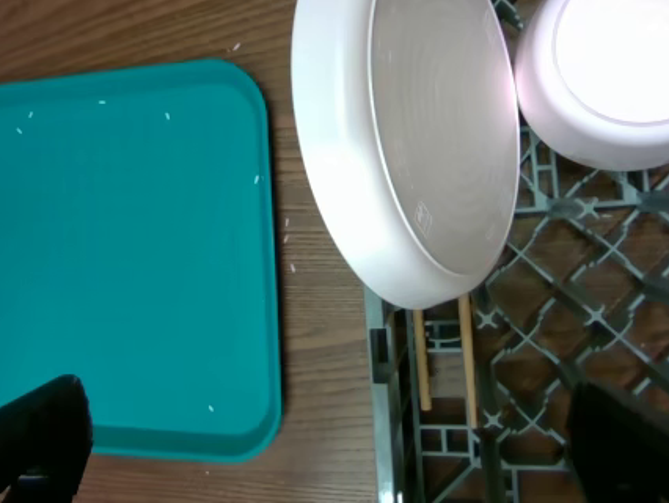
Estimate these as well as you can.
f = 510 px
Q: Where does the white bowl at (643, 49) sit relative to the end effector, in its frame, along all three axes (inches)?
A: right: 5.7, up: 1.8, forward: 6.9
